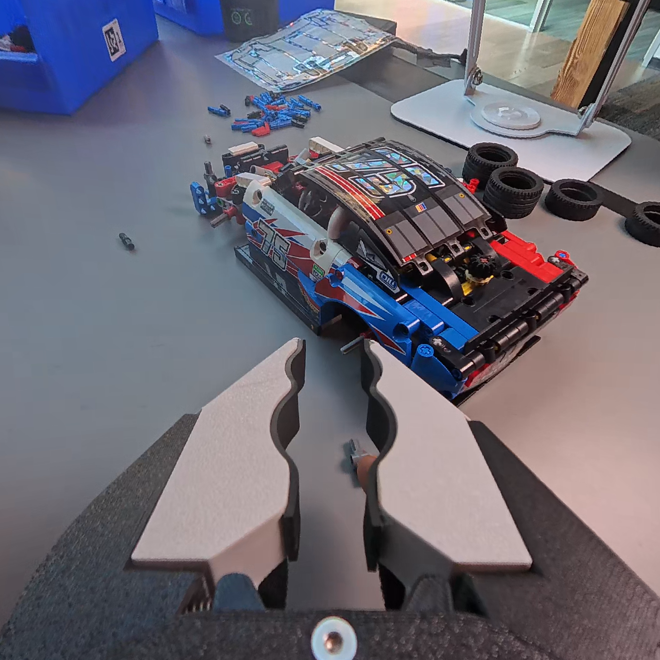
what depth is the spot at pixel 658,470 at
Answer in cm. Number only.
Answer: 17.7
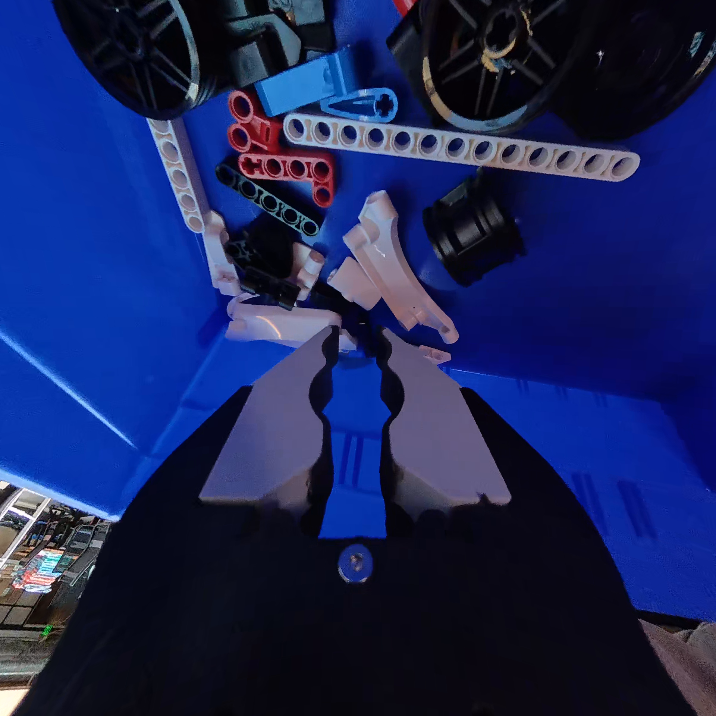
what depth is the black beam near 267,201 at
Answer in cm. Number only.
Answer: 11.3
